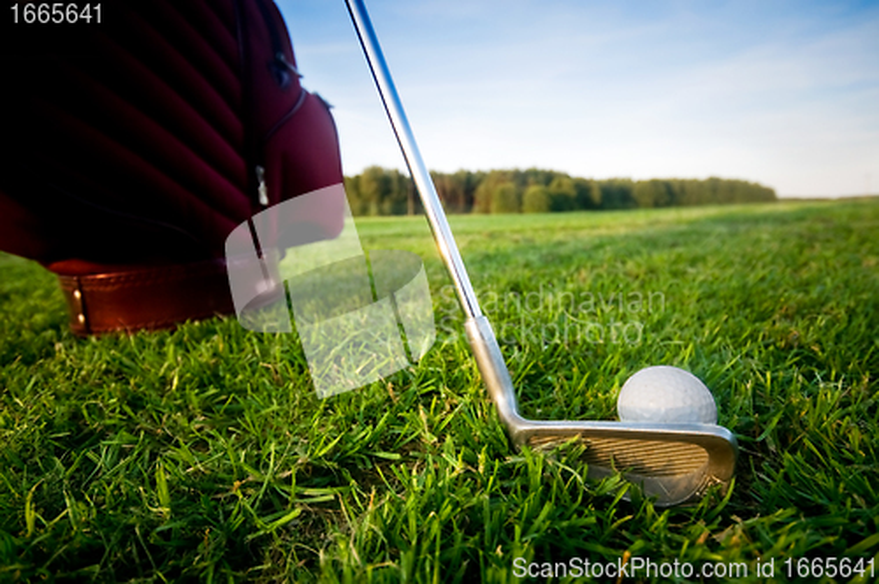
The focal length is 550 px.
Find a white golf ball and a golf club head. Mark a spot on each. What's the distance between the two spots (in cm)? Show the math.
White golf ball: pixel (667, 398), depth ≈ 23.5 cm
Golf club head: pixel (616, 444), depth ≈ 21.5 cm
Offset across the image ≈ 3.2 cm
Depth offset = 23.5 - 21.5 = 2.0 cm
Straight-line distance = √(offset across the image² + depth offset²) = √(3.2² + 2.0²) = 3.8 cm
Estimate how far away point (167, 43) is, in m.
0.32
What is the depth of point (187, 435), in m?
0.26
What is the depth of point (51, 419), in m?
0.26
